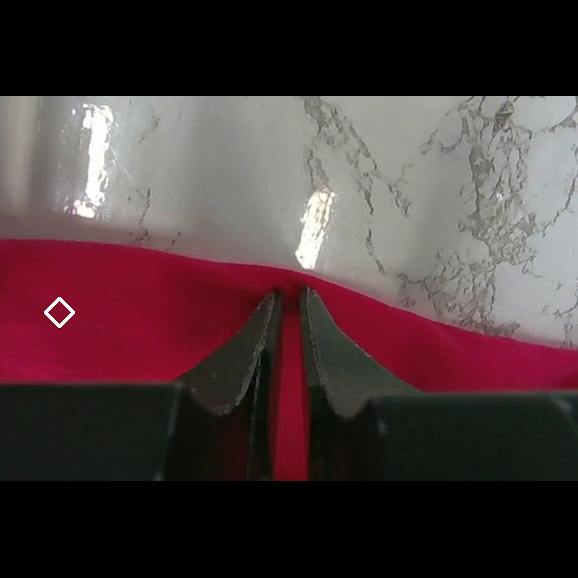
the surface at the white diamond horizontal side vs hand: left
